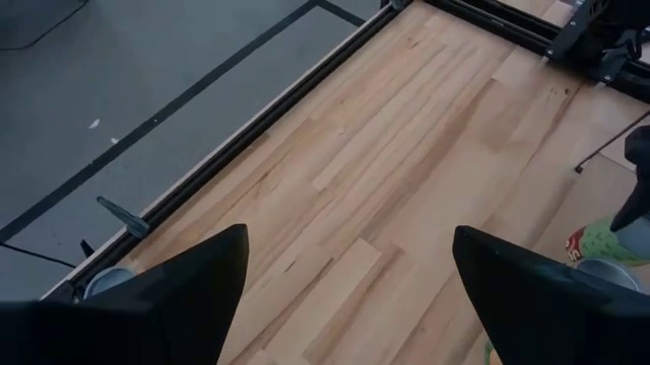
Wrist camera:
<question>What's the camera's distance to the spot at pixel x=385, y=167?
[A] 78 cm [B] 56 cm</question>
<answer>B</answer>
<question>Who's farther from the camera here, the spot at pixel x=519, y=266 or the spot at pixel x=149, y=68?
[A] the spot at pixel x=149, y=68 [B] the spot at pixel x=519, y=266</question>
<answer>A</answer>
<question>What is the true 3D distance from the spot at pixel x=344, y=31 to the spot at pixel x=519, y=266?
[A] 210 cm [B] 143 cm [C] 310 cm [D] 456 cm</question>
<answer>A</answer>
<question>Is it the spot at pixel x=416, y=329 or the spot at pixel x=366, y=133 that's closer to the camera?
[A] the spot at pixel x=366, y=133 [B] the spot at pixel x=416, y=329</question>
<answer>B</answer>
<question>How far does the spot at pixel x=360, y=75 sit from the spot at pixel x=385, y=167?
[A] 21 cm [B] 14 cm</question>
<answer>A</answer>
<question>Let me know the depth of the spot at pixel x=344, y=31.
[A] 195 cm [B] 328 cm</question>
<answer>A</answer>
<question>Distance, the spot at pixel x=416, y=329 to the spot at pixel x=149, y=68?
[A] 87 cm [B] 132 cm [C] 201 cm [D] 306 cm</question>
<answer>C</answer>
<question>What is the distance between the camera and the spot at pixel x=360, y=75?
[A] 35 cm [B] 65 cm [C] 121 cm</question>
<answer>B</answer>
